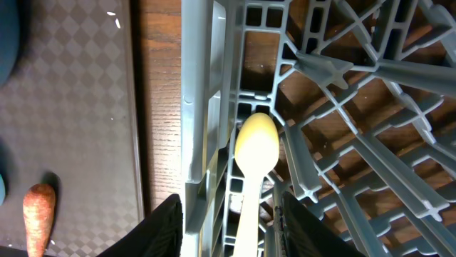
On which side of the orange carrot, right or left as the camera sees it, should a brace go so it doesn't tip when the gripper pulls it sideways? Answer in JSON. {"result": "right"}
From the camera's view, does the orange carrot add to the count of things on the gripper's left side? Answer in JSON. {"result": "yes"}
